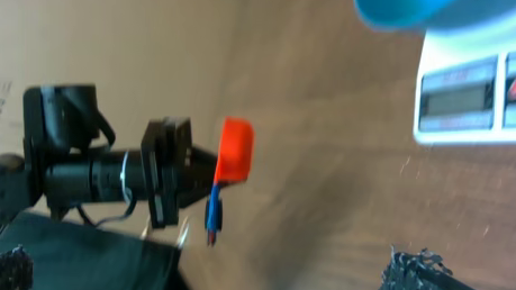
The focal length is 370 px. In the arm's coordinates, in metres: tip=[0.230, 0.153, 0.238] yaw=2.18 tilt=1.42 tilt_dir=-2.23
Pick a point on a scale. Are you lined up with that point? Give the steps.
Scale: pixel (495, 81)
Going straight down, the gripper lands: right of the picture
Gap right in the picture: about 0.035 m (as if seen from straight overhead; perspective puts the point's pixel left of the landing spot)
Gap up in the picture: about 0.182 m
Picture right, in the arm's axes = (cos(yaw), sin(yaw)) = (cos(2.18), sin(2.18)) = (-0.572, 0.820)
Picture up, in the arm's axes = (-sin(yaw), cos(yaw)) = (-0.820, -0.572)
Move = gap right * picture right + gap up * picture up = 0.035 * (-0.572, 0.820) + 0.182 * (-0.820, -0.572) = (-0.169, -0.075) m
New position = tip + move = (0.230, 0.153) + (-0.169, -0.075) = (0.061, 0.078) m
Distance to move = sqrt((-0.169)^2 + (-0.075)^2) = 0.185 m
Lined up (within 0.02 m)? 0.185 >= 0.02, so no
